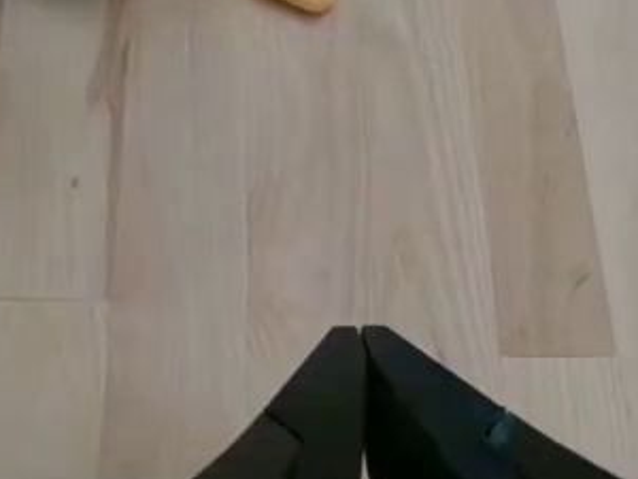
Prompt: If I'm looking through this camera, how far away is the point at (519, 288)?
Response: about 264 mm

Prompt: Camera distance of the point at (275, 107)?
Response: about 265 mm

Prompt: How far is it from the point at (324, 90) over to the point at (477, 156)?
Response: about 67 mm

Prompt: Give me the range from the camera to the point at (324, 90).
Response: about 272 mm

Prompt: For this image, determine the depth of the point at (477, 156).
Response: about 278 mm

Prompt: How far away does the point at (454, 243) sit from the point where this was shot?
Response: about 264 mm

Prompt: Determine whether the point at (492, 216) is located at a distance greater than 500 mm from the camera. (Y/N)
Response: N

